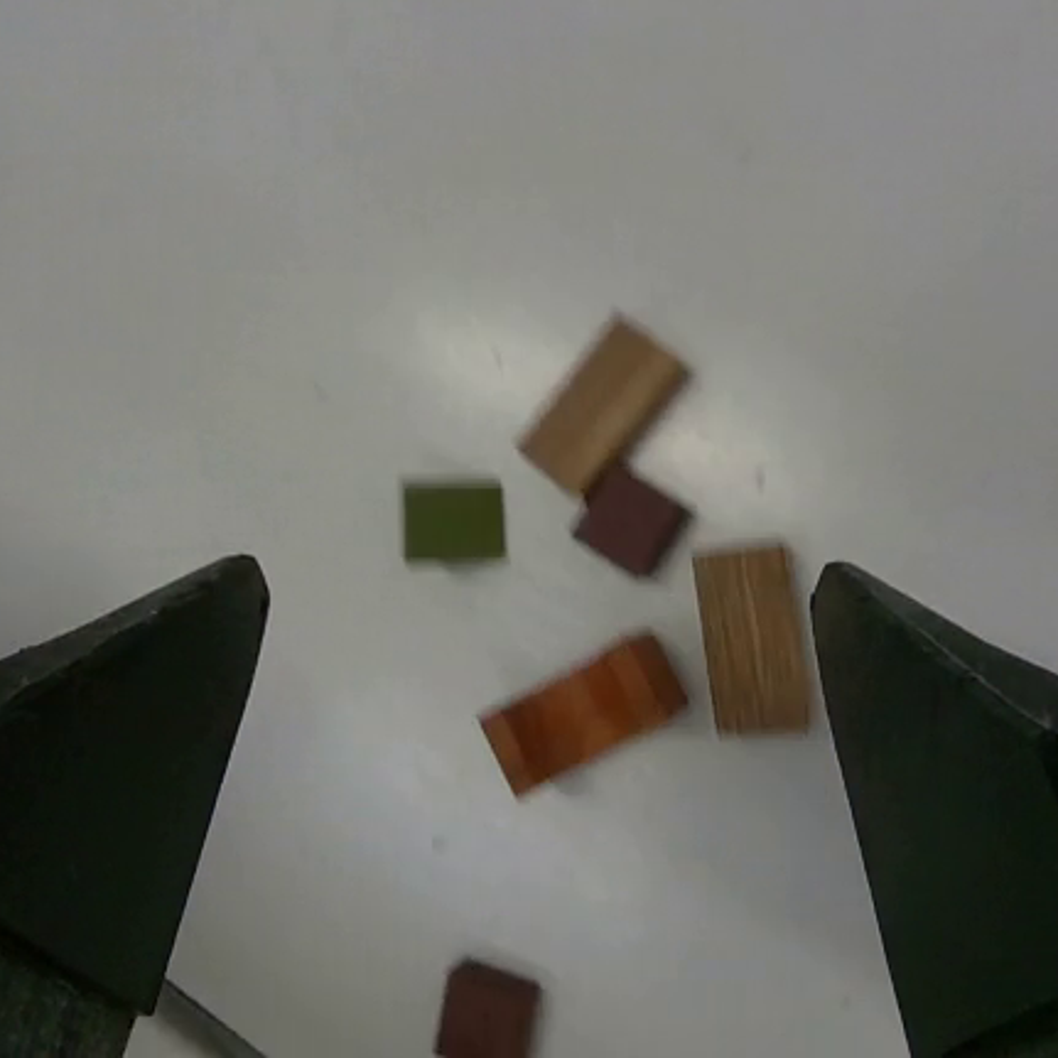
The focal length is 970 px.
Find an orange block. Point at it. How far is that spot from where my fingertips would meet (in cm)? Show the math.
Where the fingertips would meet: pixel (533, 586), depth ≈ 14.9 cm
Orange block: pixel (580, 713), depth ≈ 32.5 cm
Forward = object depth - fingertip depth = 32.5 - 14.9 = 17.6 cm
Right of the fingertips ≈ 0.9 cm
Down from the fingertips ≈ 6.6 cm
Total distance = sqrt(forward^2 + right^2 + down^2) = sqrt(17.6^2 + 0.9^2 + 6.6^2) = 18.8 cm
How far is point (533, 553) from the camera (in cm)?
34.9
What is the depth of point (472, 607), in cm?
35.4
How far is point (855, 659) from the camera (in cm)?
12.7
